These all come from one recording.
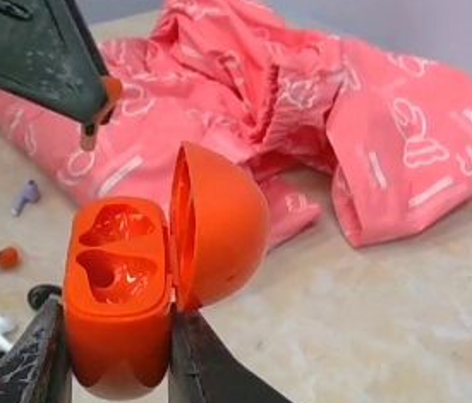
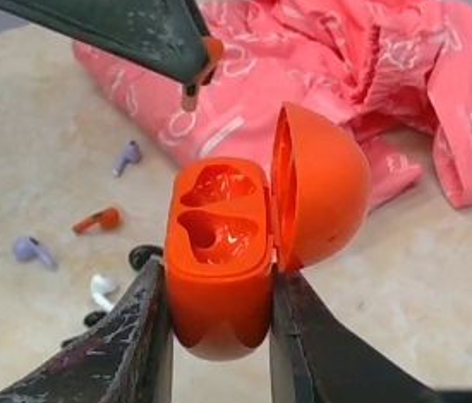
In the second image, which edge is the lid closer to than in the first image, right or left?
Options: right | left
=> right
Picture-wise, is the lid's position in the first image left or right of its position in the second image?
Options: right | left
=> left
